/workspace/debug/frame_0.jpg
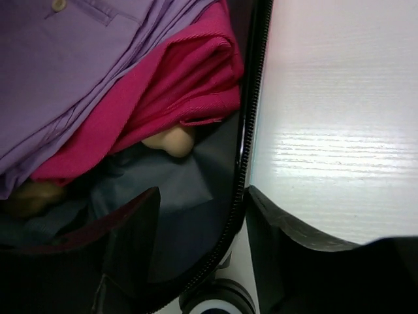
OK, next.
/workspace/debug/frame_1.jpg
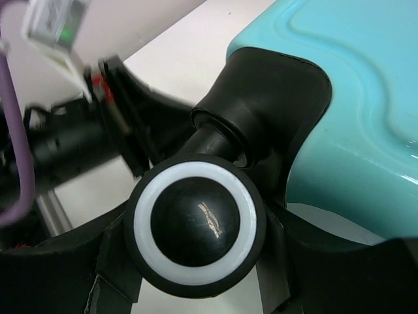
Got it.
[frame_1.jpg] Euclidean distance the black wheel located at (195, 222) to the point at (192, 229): 0.1 inches
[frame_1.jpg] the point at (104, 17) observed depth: 22.2 inches
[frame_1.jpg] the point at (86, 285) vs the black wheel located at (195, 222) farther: the black wheel located at (195, 222)
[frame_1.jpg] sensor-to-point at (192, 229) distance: 3.6 inches
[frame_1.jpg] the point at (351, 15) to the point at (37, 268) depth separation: 2.8 inches
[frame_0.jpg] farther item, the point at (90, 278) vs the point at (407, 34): the point at (407, 34)
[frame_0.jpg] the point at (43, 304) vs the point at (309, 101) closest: the point at (43, 304)
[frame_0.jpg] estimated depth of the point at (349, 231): 8.1 inches
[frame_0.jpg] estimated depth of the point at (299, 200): 8.7 inches
